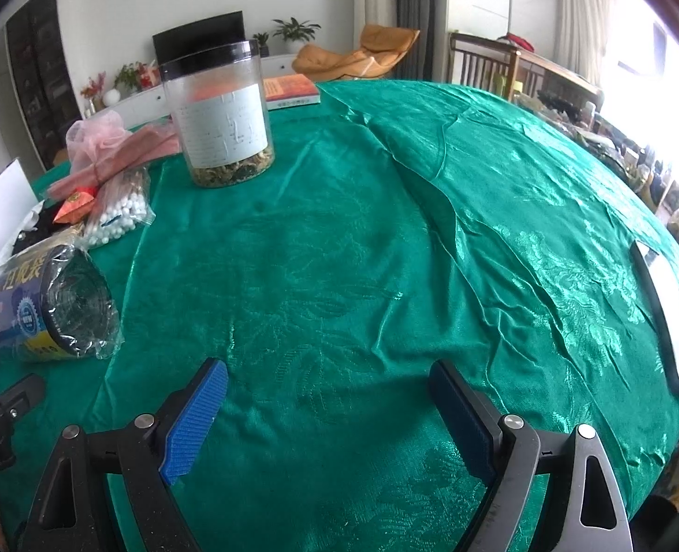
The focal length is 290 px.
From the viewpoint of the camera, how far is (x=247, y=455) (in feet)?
0.306

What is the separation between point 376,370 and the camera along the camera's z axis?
11.8 cm

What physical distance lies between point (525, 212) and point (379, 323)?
0.555ft

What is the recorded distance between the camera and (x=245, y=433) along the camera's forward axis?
99 mm

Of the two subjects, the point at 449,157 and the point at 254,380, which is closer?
the point at 254,380

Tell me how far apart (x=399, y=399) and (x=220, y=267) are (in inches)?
4.76

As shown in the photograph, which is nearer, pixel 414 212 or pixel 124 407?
pixel 124 407

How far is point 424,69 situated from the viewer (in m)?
1.926

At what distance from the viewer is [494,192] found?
0.706 ft

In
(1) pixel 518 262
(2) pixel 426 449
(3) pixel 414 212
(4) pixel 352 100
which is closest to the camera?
(2) pixel 426 449

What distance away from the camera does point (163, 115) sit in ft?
6.689

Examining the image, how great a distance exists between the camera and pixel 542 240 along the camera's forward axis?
176 mm

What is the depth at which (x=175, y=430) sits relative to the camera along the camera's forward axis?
6.3 centimetres

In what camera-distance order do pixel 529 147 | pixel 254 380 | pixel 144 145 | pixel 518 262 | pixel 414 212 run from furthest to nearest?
pixel 529 147
pixel 144 145
pixel 414 212
pixel 518 262
pixel 254 380

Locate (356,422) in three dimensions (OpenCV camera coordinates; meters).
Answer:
(0.007, 0.057, 0.103)

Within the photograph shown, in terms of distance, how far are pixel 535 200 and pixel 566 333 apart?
143mm

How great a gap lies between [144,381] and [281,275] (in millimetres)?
93

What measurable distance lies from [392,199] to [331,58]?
2110 millimetres

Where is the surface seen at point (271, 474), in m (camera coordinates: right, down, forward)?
(-0.025, 0.075, 0.089)

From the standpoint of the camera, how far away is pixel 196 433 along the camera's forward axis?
7.6 centimetres

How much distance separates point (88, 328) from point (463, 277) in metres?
0.209

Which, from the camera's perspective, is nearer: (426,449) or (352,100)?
(426,449)

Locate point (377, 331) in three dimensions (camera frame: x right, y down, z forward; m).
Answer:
(0.018, 0.025, 0.131)
